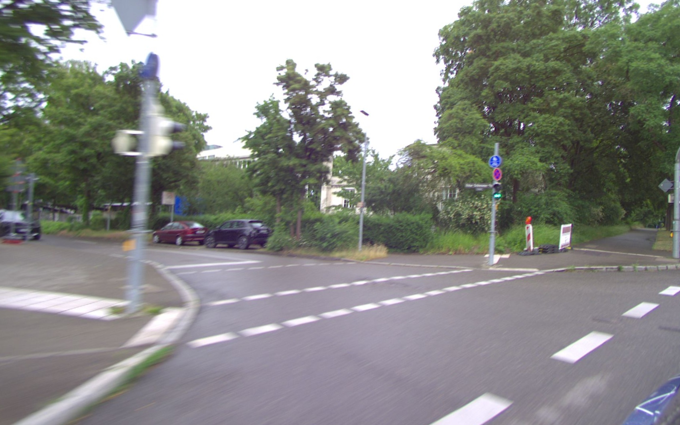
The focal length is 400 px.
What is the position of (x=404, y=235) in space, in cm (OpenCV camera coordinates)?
(296, 101, 1830)

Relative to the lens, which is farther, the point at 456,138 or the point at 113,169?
the point at 113,169

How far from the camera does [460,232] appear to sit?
19.9 metres

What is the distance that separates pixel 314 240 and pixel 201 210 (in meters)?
15.4

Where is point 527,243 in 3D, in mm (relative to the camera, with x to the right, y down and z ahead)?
(7724, 1232, 16561)

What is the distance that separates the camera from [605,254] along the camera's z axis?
52.2ft

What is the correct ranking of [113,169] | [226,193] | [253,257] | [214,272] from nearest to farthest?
[214,272] → [253,257] → [113,169] → [226,193]

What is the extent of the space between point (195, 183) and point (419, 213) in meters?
15.1

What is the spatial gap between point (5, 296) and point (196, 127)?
53428 mm

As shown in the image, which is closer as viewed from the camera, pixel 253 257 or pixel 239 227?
pixel 253 257

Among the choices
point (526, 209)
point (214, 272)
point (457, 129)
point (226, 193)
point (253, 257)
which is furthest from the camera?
point (226, 193)

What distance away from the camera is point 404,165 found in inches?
753

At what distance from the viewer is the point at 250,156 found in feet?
67.1

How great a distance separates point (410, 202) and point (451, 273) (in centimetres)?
1005

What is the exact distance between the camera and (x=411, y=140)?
1946cm

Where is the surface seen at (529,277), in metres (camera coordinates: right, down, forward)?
(5.03, 1.67, 10.65)

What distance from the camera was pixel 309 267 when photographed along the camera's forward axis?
38.6 ft

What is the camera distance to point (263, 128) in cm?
1832

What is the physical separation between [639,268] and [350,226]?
38.3 feet

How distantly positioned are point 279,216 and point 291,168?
3993 mm

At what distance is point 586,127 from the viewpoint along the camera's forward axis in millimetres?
22938

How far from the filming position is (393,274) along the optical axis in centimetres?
1040

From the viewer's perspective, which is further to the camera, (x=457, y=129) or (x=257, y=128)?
(x=457, y=129)
